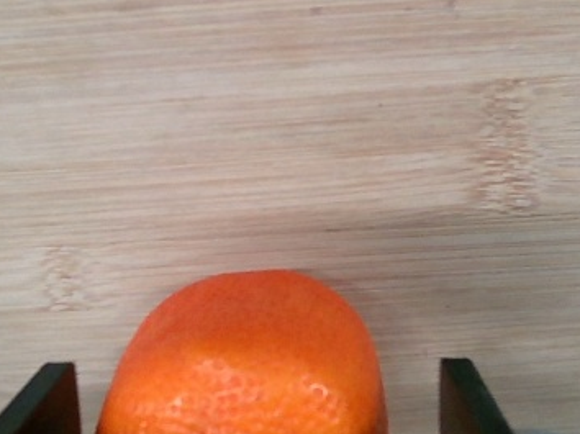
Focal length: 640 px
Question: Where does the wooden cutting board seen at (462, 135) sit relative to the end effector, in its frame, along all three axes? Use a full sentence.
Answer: Head 5.3 cm to the right, 6.9 cm up and 1.2 cm forward.

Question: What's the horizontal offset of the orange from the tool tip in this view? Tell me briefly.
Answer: Around 0.1 cm to the left.

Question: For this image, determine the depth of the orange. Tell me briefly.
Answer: Its depth is about 12.4 cm.

